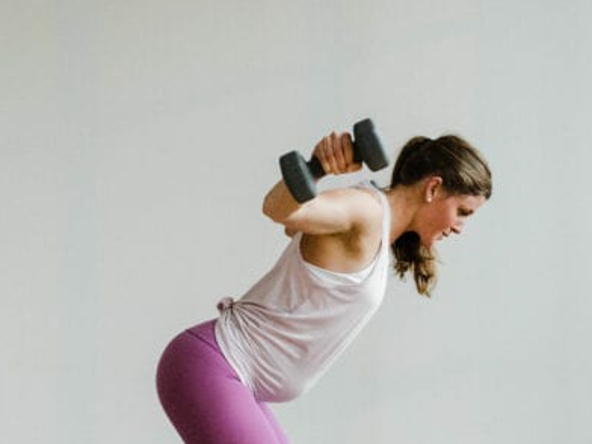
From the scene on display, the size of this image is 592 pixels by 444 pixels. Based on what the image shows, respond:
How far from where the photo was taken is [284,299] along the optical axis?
8.31 ft

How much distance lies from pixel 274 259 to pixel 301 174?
114 inches

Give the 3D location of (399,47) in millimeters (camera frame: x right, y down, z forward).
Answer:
(418, -700, 5283)

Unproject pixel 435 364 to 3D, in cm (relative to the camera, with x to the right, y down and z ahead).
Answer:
(56, 57, 512)

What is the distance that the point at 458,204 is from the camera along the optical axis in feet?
8.60

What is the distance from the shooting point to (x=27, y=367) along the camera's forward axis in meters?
5.10

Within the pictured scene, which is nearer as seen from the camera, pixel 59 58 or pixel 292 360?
pixel 292 360

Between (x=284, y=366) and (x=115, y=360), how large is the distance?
2.64 metres

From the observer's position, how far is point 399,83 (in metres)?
5.26

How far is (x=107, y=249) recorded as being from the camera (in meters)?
5.16

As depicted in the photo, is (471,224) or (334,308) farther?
(471,224)

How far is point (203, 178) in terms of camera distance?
520 centimetres

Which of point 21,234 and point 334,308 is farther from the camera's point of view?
point 21,234

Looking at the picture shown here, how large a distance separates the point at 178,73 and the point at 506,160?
1365mm

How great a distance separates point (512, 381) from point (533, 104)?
1.12m

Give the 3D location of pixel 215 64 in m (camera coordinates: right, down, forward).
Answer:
(-0.32, -0.63, 5.27)

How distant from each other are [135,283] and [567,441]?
183 cm

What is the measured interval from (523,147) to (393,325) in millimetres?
889

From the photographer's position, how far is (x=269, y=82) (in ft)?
17.2

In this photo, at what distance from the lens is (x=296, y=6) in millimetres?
5294

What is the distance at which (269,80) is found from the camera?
5.26m
